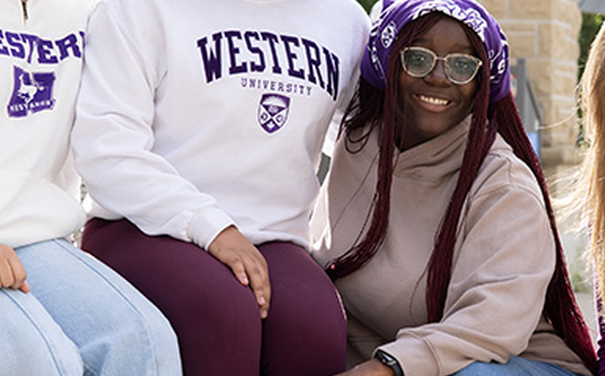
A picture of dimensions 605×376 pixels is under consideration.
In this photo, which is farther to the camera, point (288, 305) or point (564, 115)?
point (564, 115)

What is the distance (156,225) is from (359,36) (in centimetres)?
74

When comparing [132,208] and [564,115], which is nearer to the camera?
[132,208]

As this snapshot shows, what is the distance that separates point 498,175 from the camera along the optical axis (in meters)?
2.79

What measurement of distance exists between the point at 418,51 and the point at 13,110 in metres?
0.86

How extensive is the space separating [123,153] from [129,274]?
25 centimetres

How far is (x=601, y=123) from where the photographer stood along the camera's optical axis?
9.75 ft

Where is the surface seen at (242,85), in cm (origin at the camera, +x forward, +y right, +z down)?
(279, -13, -22)

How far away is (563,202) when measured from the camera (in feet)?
9.89

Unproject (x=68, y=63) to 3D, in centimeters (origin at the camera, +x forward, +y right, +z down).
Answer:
(280, -50, -26)

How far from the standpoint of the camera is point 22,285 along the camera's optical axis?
248cm

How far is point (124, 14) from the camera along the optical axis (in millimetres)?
2849

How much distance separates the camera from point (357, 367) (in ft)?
8.45

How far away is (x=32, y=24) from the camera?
2.80 meters

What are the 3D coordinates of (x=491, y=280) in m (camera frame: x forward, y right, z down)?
(2.70, 0.39, 0.19)

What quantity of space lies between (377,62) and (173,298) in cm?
73

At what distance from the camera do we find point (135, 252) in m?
2.65

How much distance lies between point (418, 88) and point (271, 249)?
0.48 m

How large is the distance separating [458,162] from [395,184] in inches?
6.0

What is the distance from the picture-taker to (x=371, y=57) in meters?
2.92
